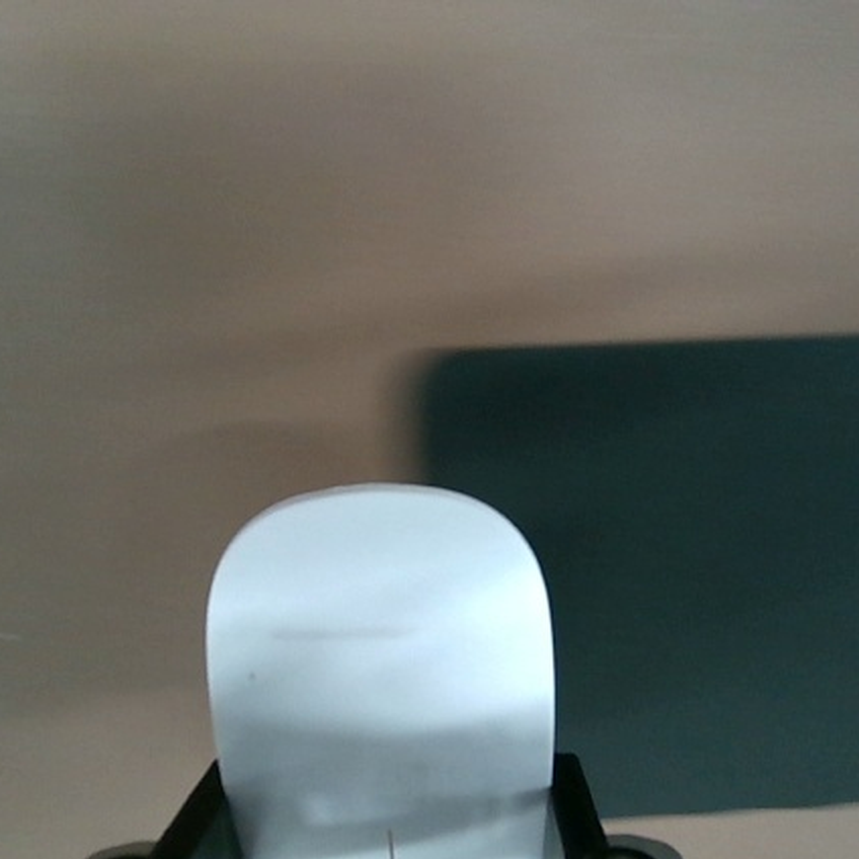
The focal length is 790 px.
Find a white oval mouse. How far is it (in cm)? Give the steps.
Location: (383, 693)
Edges: (216, 728), (554, 704)
Size in the image = √((554 - 216)² + (728 - 704)²) = 339 px
Physical size ≈ 5.9 cm
Depth = focal length · physical size / size in the image = 790 · 5.9 / 339 = 13.7 cm
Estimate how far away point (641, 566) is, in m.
0.21
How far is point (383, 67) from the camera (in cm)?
14.9
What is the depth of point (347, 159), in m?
0.16
